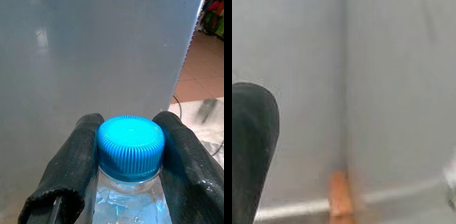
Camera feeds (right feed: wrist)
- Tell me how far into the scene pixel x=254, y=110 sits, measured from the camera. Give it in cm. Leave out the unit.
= 9.0
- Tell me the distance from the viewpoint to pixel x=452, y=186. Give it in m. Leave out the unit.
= 0.259
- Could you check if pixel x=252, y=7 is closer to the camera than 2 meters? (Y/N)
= Y
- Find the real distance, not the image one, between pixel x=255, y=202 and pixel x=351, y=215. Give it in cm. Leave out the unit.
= 69.8
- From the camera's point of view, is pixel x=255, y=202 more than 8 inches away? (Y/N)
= N
